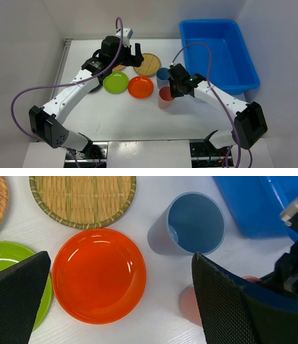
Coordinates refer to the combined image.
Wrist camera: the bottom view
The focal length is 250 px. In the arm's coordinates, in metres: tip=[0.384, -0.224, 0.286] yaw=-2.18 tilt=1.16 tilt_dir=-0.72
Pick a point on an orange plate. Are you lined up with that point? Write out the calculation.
Orange plate: pixel (98, 275)
Going straight down, the gripper lands at: (86, 280)
Offset right in the picture ~ 0.020 m
Offset up in the picture ~ 0.009 m
Picture right, in the arm's axes = (cos(yaw), sin(yaw)) = (cos(-2.18), sin(-2.18)) = (-0.572, -0.820)
Picture up, in the arm's axes = (-sin(yaw), cos(yaw)) = (0.820, -0.572)
Move = offset right * picture right + offset up * picture up = 0.020 * (-0.572, -0.820) + 0.009 * (0.820, -0.572) = (-0.004, -0.022) m
New position = tip + move = (0.384, -0.224) + (-0.004, -0.022) = (0.380, -0.246) m
Distance to move = sqrt((-0.004)**2 + (-0.022)**2) = 0.022 m
Lined up (within 0.02 m)? 0.022 >= 0.02, so no
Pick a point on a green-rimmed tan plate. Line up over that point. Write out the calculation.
Green-rimmed tan plate: pixel (83, 178)
Going straight down, the gripper lands at: (86, 280)
Offset right in the picture ~ -0.015 m
Offset up in the picture ~ 0.174 m
Picture right, in the arm's axes = (cos(yaw), sin(yaw)) = (cos(-2.18), sin(-2.18)) = (-0.572, -0.820)
Picture up, in the arm's axes = (-sin(yaw), cos(yaw)) = (0.820, -0.572)
Move = offset right * picture right + offset up * picture up = -0.015 * (-0.572, -0.820) + 0.174 * (0.820, -0.572) = (0.151, -0.087) m
New position = tip + move = (0.384, -0.224) + (0.151, -0.087) = (0.535, -0.311) m
Distance to move = sqrt(0.151**2 + (-0.087)**2) = 0.174 m
Lined up to begin with (within 0.02 m)? 0.174 >= 0.02, so no
